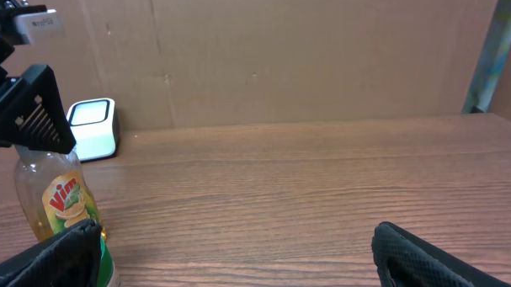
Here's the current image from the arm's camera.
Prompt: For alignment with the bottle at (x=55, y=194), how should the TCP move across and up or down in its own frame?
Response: Left: 6.9 inches and down: 3.4 inches.

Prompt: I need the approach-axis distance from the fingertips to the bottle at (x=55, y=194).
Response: 5.3 inches.

